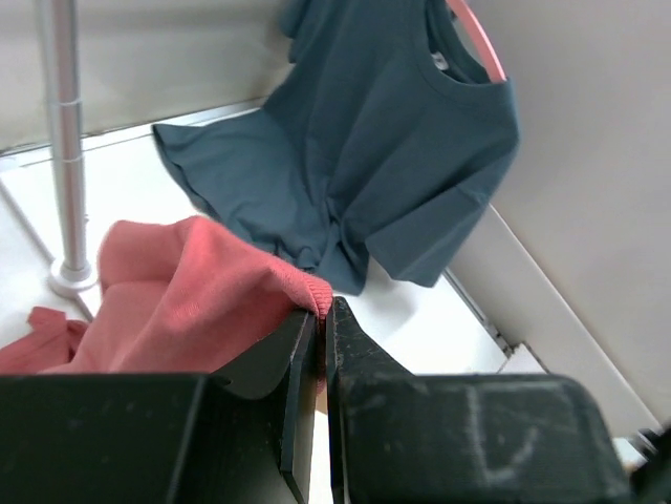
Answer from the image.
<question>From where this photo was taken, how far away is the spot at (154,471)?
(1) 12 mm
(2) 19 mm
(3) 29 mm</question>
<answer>3</answer>
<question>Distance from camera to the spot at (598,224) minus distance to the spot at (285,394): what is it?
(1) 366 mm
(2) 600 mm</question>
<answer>2</answer>
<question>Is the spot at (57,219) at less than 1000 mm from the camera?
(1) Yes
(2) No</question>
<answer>1</answer>
